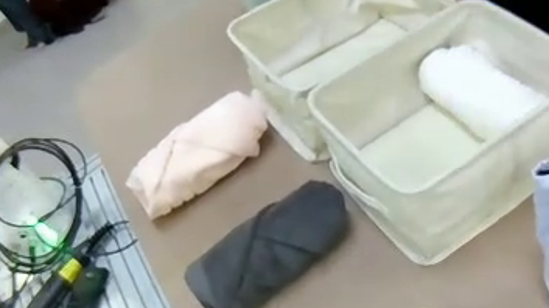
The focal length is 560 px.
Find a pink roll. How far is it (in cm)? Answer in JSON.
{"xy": [209, 147], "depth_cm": 76.5}
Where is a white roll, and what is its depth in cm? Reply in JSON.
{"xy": [458, 77], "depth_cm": 70.2}
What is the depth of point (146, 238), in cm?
78.9
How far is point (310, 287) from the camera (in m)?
0.677
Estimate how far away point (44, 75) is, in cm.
296.4
